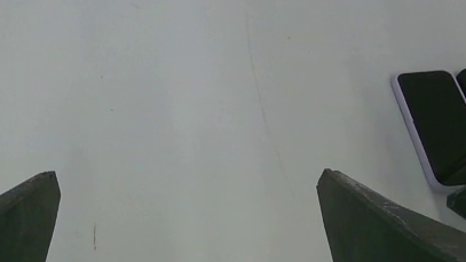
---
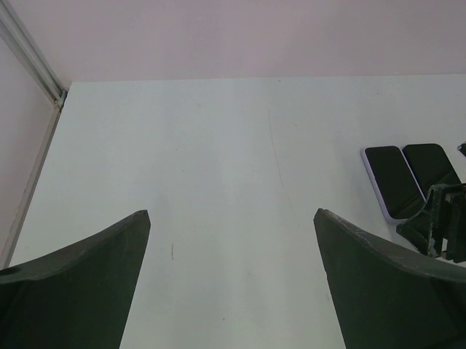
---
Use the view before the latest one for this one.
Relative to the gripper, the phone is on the right.
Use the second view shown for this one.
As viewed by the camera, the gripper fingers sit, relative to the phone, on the left.
